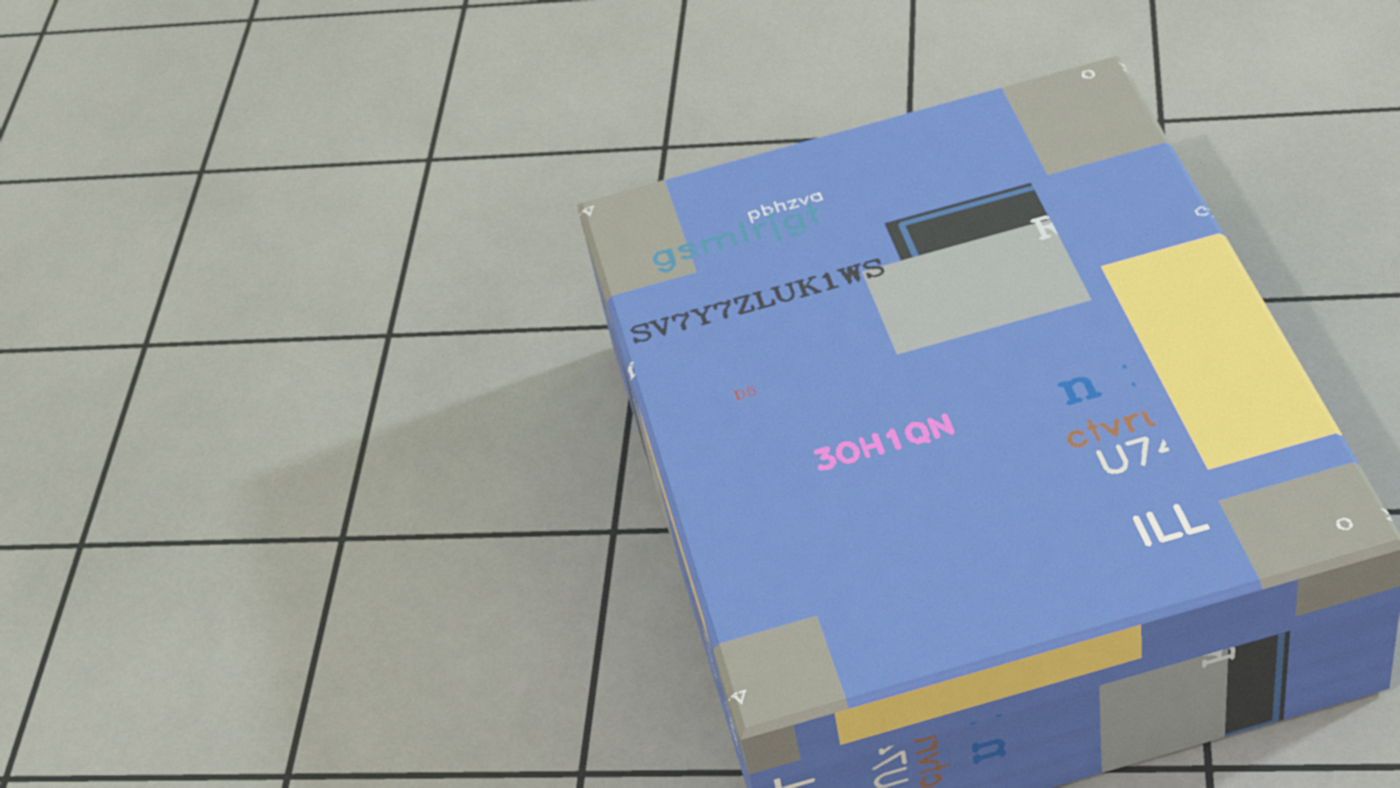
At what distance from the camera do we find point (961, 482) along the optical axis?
260mm

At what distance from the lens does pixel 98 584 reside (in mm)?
305

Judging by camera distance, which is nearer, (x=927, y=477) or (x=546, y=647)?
(x=927, y=477)

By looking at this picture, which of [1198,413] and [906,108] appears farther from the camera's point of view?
[906,108]

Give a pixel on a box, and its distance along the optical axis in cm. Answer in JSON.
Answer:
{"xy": [987, 450], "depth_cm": 26.2}

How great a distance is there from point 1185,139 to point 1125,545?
0.325ft

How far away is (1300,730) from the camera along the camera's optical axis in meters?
0.265

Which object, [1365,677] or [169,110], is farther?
[169,110]

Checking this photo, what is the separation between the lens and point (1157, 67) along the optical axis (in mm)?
343

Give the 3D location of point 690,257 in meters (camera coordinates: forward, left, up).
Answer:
(0.290, 0.001, 0.017)

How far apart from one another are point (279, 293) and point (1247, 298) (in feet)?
0.464

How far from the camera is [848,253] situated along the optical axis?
28.6 centimetres

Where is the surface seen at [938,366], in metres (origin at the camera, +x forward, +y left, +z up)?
(0.272, -0.028, 0.003)

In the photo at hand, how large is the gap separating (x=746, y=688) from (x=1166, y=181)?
0.289ft

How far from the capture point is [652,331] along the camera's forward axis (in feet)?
0.926

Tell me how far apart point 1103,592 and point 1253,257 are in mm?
84

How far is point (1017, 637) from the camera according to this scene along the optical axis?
245 millimetres

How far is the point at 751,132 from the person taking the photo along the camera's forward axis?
346 mm
